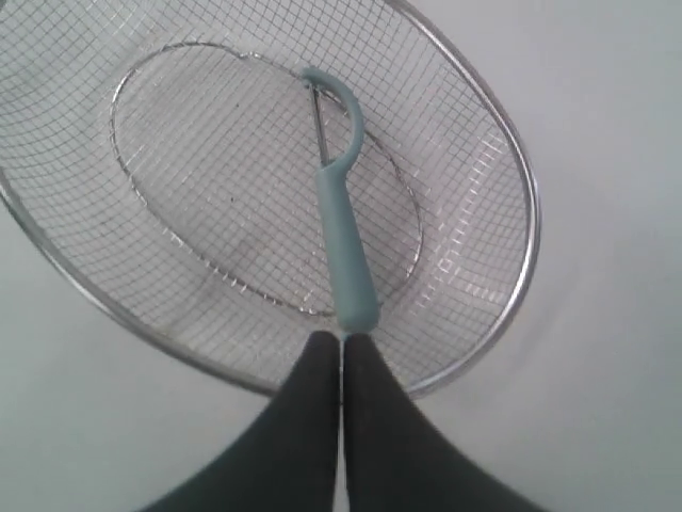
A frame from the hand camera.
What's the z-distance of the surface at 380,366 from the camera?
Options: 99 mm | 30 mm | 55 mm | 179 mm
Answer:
99 mm
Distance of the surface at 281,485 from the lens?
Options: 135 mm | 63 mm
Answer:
63 mm
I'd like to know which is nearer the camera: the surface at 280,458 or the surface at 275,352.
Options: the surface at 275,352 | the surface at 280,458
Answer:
the surface at 280,458
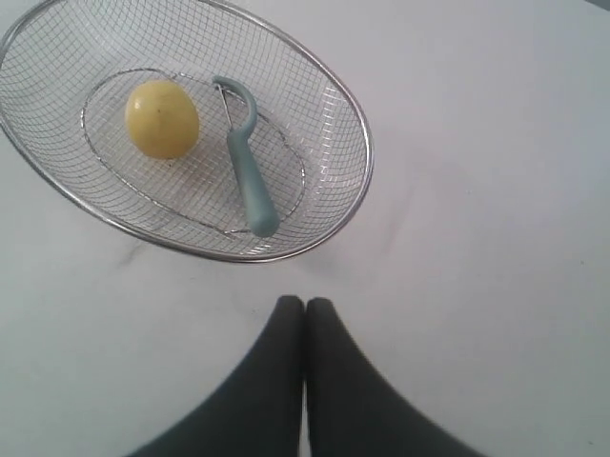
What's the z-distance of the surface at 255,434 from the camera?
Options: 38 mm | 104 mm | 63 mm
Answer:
63 mm
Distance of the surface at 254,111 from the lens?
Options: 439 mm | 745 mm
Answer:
439 mm
